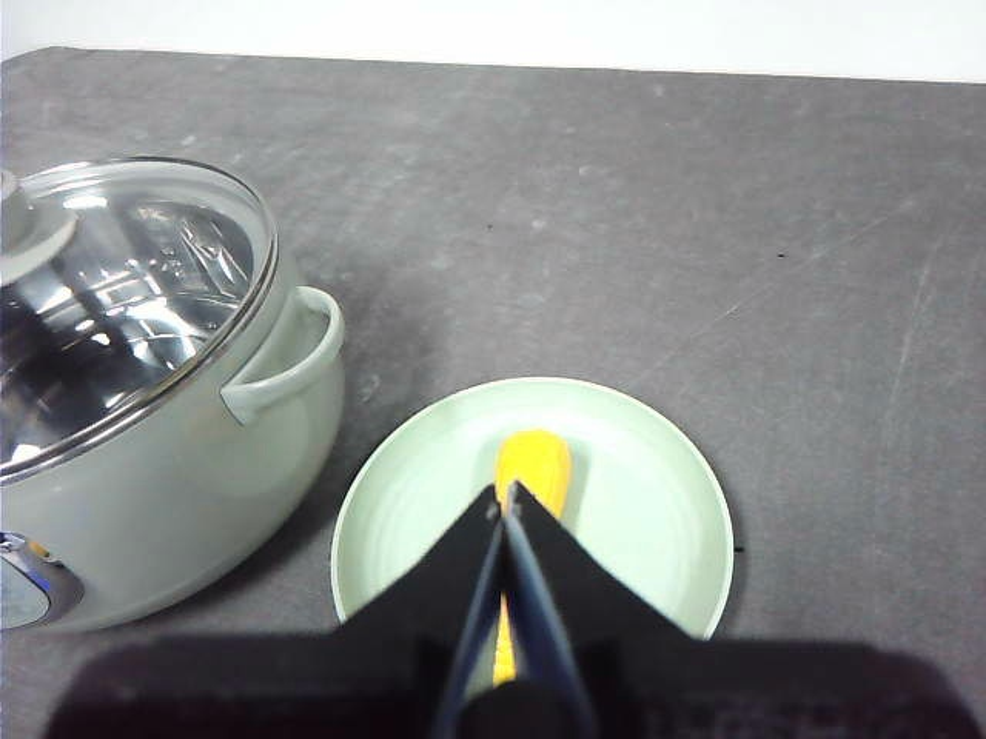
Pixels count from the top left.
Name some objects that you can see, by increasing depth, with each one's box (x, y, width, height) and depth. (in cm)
- white electric cooking pot: [0, 159, 344, 471]; 28.8 cm
- yellow corn toy: [493, 430, 79, 255]; 35.9 cm
- light green plate: [331, 379, 402, 258]; 37.6 cm

